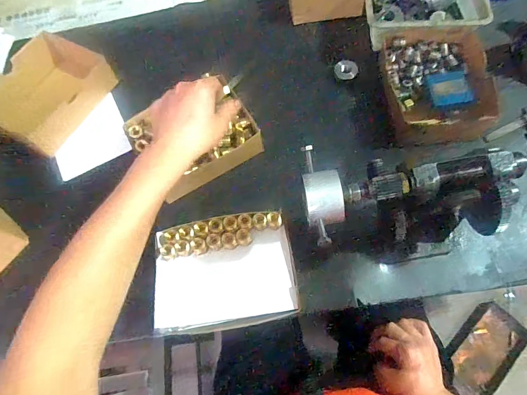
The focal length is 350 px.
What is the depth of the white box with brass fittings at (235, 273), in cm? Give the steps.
Edges: (155, 275), (296, 275)
Real size ≈ 16.3 cm
Size in the image = 296 − 155 = 141 px
Depth = focal length × real size / size in the image = 350 × 16.3 / 141 = 40.5 cm
